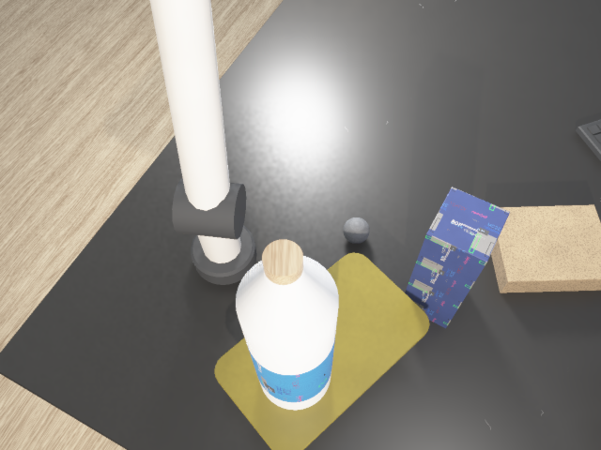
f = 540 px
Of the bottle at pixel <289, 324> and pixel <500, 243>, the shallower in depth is the bottle at pixel <289, 324>.
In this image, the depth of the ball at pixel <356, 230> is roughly 31.0 inches.
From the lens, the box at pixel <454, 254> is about 23.2 inches away.
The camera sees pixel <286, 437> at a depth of 24.4 inches.
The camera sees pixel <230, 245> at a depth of 28.9 inches.
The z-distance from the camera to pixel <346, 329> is 27.0 inches.
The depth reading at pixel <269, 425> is 24.7 inches.
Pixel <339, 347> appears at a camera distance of 26.5 inches.
